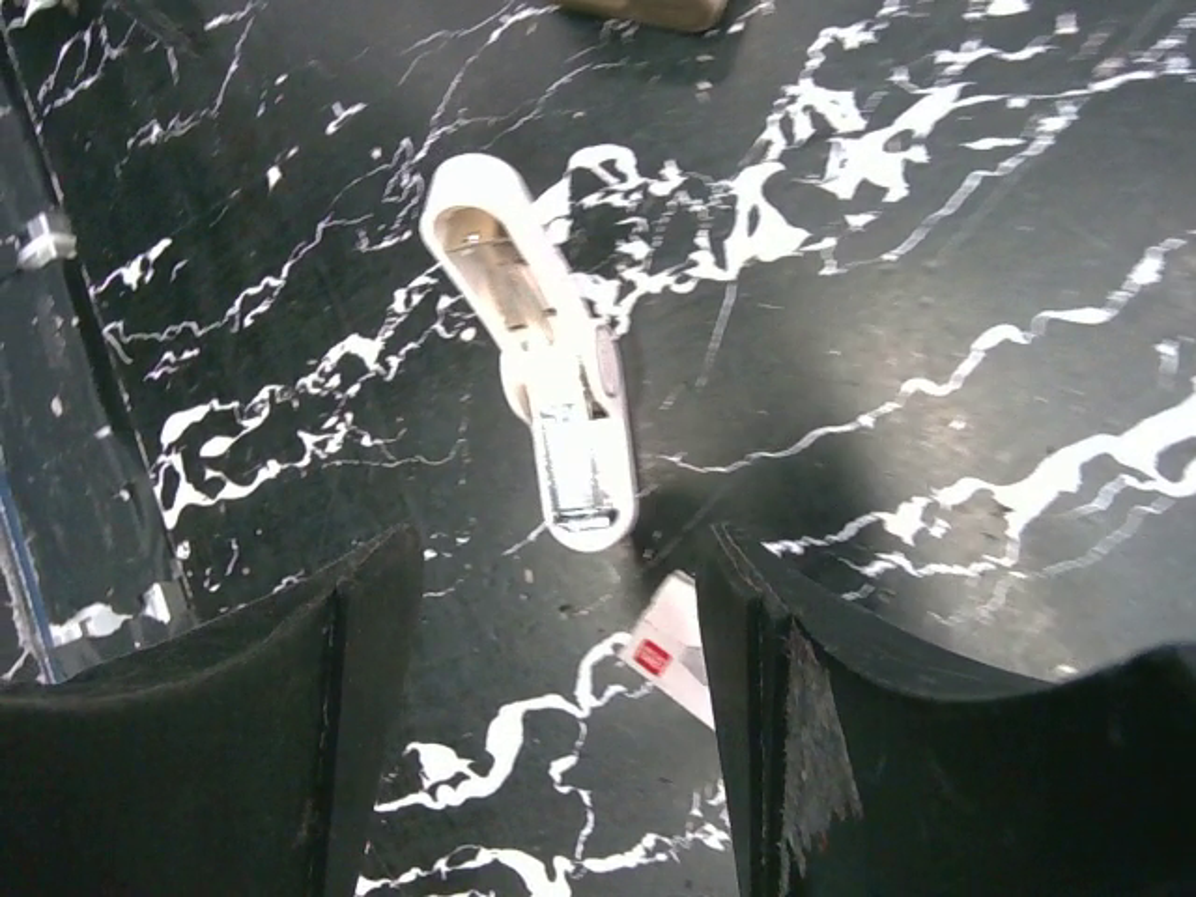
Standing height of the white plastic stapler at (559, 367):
7.0 centimeters
